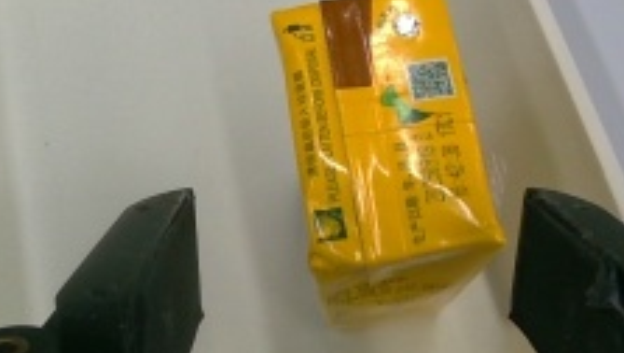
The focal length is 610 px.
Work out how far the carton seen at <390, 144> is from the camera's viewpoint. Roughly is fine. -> roughly 13cm
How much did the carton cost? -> The photo can't show what the carton cost.
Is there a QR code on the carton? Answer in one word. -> Yes
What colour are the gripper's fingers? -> The gripper's fingers are black.
